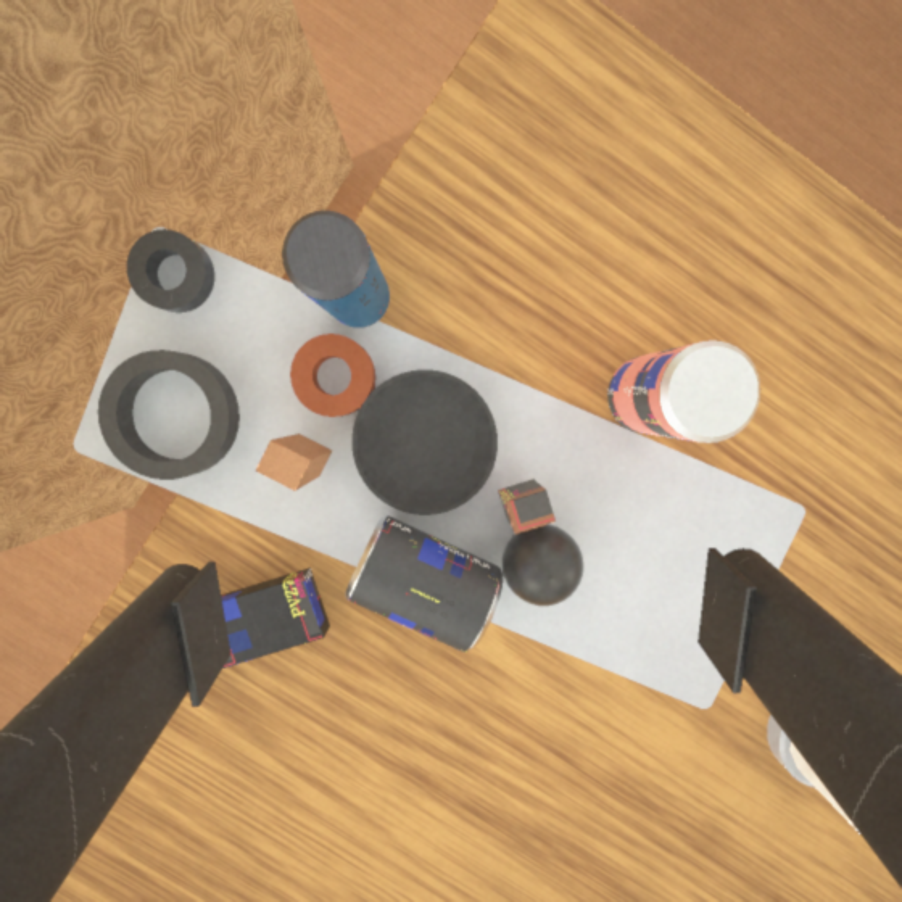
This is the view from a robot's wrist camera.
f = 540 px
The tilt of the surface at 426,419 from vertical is 90 deg.
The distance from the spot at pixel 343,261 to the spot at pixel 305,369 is 139 mm.
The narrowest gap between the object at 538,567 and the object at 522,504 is 5 mm.
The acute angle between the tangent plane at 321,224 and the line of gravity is 89 deg.
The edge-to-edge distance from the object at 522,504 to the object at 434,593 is 34 mm.
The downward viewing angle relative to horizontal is 85 deg.
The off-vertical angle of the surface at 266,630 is 90 deg.
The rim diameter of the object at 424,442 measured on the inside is 114 mm.
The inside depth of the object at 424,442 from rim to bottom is 16 mm.
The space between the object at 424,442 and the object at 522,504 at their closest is 15 mm.
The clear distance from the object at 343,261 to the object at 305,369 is 10 mm.
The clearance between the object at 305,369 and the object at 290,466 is 24 mm.
